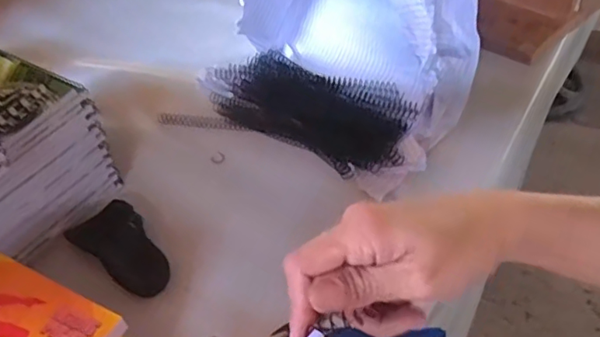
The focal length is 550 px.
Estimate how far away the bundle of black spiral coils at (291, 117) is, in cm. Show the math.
Opposite edges: (159, 119), (418, 111)
True size ≈ 28.5 cm
Apparent size = √((418 - 159)² + (119 - 111)²) = 259 px
Depth = focal length · true size / apparent size = 550 · 28.5 / 259 = 60.5 cm
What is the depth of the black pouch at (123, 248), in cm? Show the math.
Opposite edges: (86, 220), (165, 288)
True size ≈ 9.3 cm
Apparent size = √((165 - 86)² + (288 - 220)²) = 104 px
Depth = focal length · true size / apparent size = 550 · 9.3 / 104 = 49.2 cm
